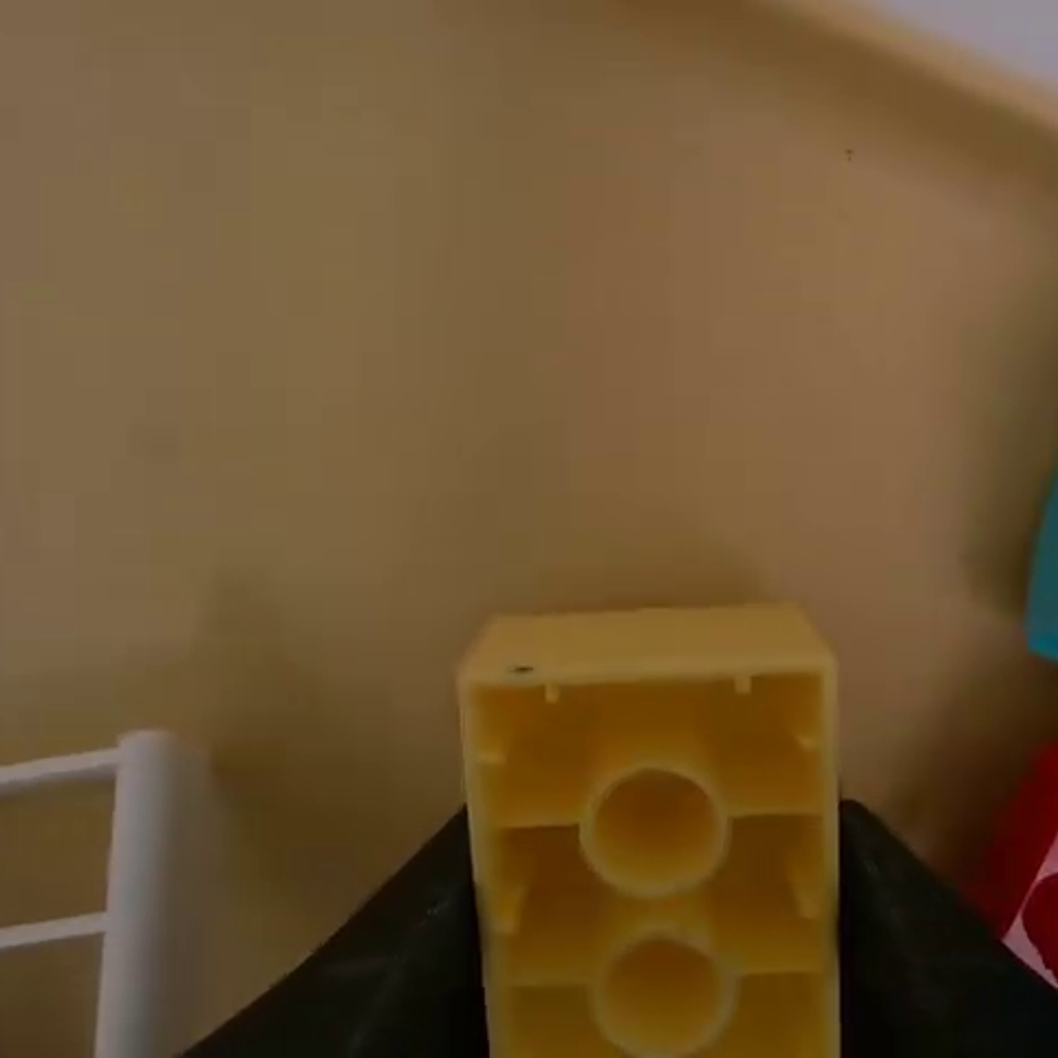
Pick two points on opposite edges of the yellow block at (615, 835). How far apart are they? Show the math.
Real size ~ 3.2 cm
Edge pixels: (471, 838), (837, 831)
Apparent size = sqrt((837 - 471)**2 + (838 - 831)**2) = 366 px
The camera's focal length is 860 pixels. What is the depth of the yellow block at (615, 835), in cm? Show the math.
Distance = focal length * real size / apparent size = 860 * 3.2 / 366 = 7.5 cm
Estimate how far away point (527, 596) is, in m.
0.10
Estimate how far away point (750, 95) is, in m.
0.09
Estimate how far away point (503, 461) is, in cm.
9.3
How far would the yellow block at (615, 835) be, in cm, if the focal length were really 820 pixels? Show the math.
Distance = focal length * real size / apparent size = 820 * 3.2 / 366 = 7.2 cm
